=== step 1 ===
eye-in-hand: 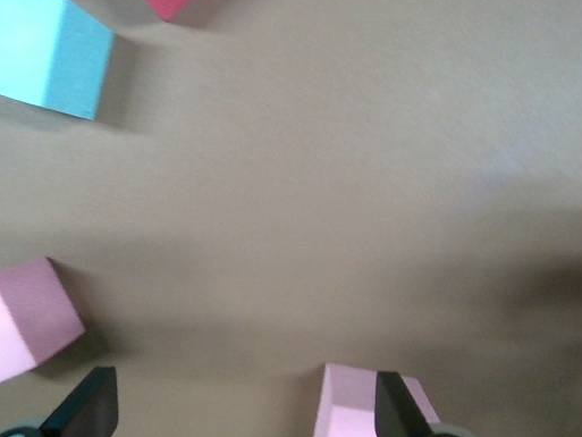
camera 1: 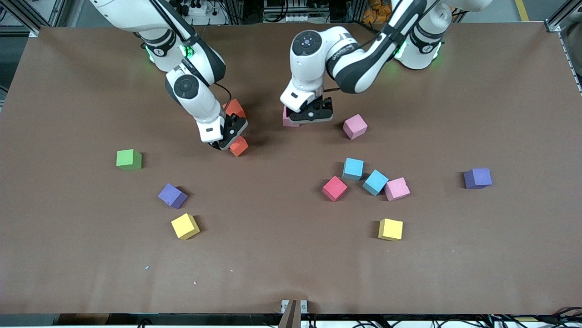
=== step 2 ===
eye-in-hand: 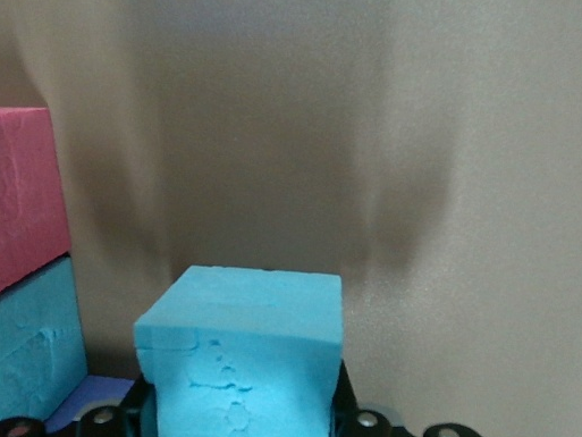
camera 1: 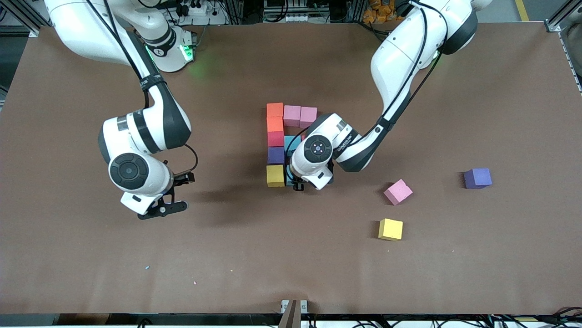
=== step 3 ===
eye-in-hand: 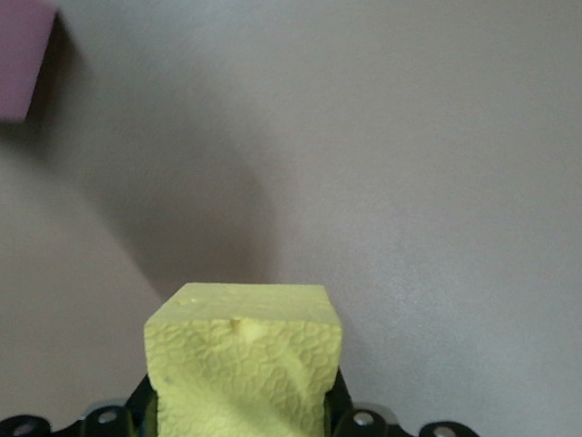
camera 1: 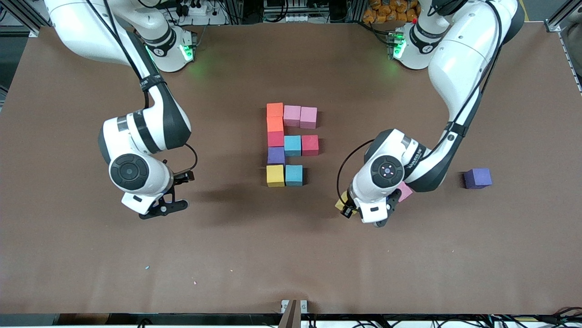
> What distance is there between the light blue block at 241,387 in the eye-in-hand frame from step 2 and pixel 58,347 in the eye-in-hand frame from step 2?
around 100 millimeters
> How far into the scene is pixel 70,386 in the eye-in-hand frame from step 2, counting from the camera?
around 190 millimeters
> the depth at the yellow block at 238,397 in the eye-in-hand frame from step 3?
around 126 millimeters
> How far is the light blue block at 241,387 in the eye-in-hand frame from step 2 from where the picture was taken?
around 125 millimeters
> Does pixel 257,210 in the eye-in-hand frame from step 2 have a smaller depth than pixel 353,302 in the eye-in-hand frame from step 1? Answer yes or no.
yes
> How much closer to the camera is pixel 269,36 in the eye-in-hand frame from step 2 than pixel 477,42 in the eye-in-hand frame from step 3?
77 millimeters
